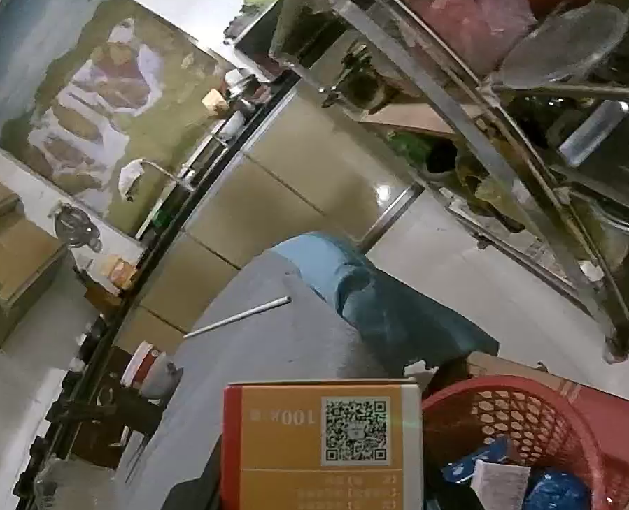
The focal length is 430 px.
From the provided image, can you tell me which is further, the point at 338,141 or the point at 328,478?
the point at 338,141

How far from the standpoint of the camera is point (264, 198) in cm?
179.9

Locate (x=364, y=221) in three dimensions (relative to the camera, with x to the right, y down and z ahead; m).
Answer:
(0.218, -0.152, 1.896)

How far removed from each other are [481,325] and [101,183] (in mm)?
2084

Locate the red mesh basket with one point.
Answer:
[534,434]

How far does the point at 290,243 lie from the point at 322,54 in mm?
1151

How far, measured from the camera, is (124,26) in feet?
6.40

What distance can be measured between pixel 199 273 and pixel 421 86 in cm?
153.7

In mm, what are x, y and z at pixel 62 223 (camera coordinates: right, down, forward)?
(-1469, -245, 2221)

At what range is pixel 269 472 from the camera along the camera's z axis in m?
0.09

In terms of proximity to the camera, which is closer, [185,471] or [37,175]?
[185,471]

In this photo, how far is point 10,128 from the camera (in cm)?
199.6

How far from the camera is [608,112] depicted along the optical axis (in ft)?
1.60

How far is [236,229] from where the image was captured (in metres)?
1.83

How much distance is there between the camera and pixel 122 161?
219.1 centimetres

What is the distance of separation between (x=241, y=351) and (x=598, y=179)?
0.58m

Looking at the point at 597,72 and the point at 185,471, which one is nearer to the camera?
the point at 597,72

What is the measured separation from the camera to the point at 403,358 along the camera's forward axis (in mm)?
463
